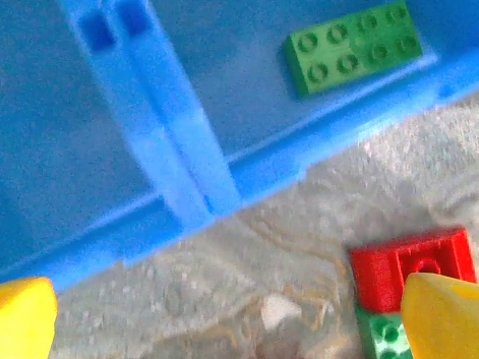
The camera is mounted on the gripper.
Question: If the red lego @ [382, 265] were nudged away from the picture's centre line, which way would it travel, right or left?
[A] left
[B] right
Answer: [B] right

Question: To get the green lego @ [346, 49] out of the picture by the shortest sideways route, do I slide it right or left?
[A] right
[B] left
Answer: [A] right

